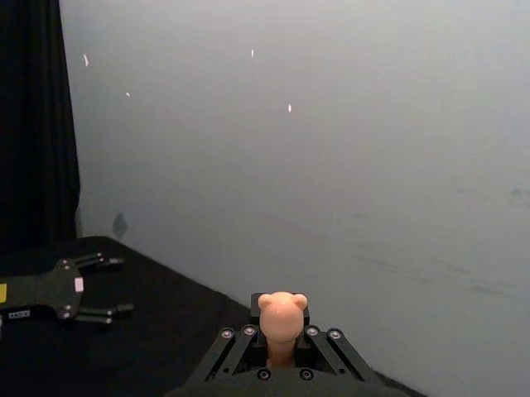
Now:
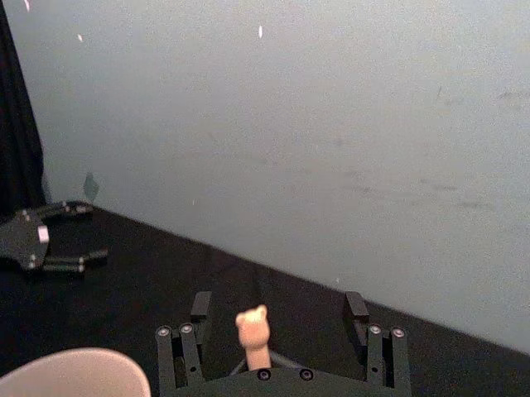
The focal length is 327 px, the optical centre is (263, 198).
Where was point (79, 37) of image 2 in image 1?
[127, 94]
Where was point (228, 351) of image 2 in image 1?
out of view
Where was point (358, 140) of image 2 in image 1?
[376, 215]
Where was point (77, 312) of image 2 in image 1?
[100, 357]
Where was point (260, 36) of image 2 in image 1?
[289, 112]
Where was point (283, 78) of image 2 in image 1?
[308, 152]
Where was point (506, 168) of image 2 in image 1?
[517, 259]
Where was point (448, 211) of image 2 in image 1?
[460, 292]
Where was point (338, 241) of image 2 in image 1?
[352, 308]
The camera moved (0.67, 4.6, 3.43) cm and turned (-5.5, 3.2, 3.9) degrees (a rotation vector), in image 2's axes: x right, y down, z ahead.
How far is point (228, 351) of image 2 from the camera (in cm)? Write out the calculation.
Same point in image 1: out of view, so can't triangulate
Estimated depth ~ 37.1 cm
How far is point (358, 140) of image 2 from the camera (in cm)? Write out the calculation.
Same point in image 1: (376, 215)
Lens distortion: small
Corrected for the turn = (376, 215) rotated by (5.5, -3.2, -3.9) degrees = (356, 177)
Parallax in y = 177 - 140 = 37 px
Pixels from centre = 177 - 198 = -21 px
Depth = (focal length * move down - pixels from centre * move ahead) / parallax = (327 * 4.6 - (-21) * 3.43) / 37 = (1504.2 - (-72.03)) / 37 = 1576.23 / 37 = 42.6 cm
